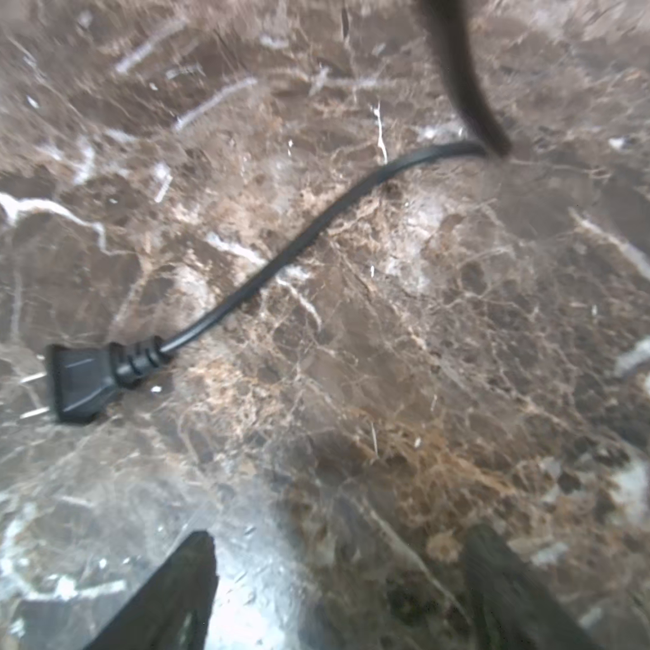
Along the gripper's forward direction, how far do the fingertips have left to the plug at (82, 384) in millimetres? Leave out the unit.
53
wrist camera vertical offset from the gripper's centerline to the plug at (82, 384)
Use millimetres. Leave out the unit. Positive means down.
-10
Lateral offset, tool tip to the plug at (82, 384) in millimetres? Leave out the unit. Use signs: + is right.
-96
